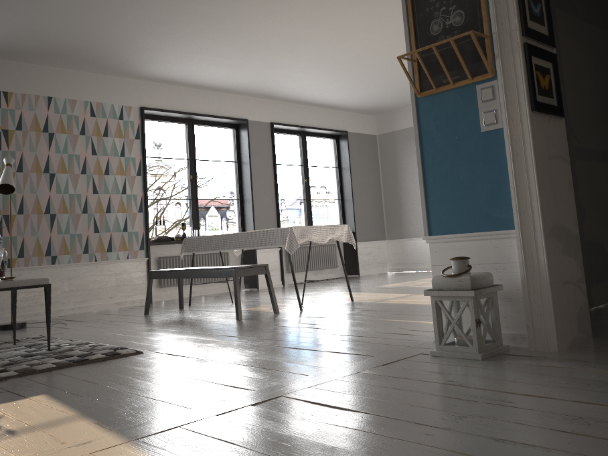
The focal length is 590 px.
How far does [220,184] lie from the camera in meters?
46.6

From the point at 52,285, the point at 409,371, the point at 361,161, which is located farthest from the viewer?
the point at 361,161

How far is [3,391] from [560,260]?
282cm

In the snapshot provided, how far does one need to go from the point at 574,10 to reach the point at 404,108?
6238 mm

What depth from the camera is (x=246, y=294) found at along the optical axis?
8234 mm

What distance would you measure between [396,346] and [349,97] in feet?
22.8

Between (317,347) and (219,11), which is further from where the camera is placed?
(219,11)

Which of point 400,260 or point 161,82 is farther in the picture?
point 400,260

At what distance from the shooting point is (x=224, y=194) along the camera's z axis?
154ft

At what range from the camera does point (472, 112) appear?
3184mm

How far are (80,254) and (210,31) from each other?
3.14 m

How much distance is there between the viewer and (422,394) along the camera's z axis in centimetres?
232

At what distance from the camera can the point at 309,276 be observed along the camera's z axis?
1022 cm

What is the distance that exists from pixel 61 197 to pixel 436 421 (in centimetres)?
623

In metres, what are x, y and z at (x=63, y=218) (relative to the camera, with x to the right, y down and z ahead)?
(-2.88, -0.12, 7.14)

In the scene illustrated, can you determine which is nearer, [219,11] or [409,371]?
[409,371]

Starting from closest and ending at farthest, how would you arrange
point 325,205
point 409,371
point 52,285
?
point 409,371 < point 52,285 < point 325,205

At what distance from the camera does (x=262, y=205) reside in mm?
9268

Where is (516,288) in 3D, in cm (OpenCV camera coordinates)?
(108, 31, 305)

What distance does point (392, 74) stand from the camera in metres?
8.54

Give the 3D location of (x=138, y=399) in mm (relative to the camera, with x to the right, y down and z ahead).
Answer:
(-703, 723, 2589)

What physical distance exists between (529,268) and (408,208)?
7991 mm

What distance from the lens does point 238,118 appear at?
9.00 meters
